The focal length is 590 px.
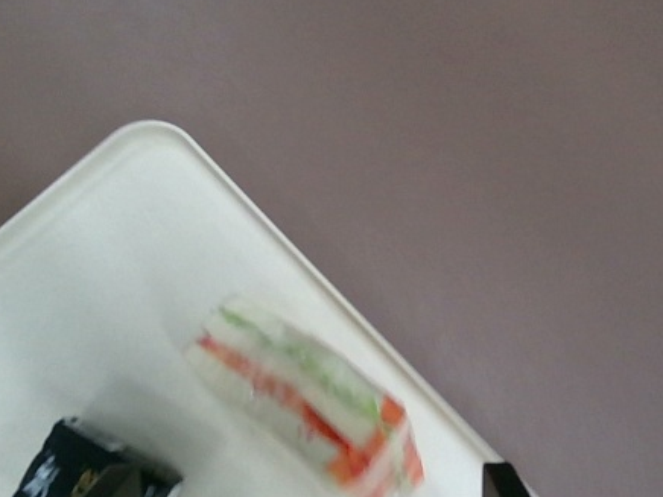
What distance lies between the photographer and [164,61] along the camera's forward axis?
39.3 cm

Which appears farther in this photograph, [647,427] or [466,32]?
[466,32]

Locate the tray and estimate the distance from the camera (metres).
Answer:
(43,330), 0.351 metres

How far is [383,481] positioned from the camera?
0.903ft

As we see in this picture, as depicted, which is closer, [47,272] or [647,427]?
[647,427]

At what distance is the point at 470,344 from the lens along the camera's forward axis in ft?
1.132

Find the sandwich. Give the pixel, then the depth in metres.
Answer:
[309, 409], 0.255 metres

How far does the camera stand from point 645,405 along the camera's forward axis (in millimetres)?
334

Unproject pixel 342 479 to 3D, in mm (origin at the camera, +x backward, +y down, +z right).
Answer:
(-242, 97, 5)

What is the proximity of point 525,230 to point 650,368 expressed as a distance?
11.1 centimetres

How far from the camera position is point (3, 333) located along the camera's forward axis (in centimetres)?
35.2

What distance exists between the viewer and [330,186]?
37.0 centimetres

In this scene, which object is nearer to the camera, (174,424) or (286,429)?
(286,429)

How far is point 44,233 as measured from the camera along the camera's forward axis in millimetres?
366

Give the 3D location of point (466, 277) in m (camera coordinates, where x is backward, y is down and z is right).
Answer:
(-0.355, 0.018, 0.082)

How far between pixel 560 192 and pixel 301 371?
0.207 metres

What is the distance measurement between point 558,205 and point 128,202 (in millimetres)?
269

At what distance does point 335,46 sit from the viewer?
0.393m

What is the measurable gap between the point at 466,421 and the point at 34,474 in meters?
0.236
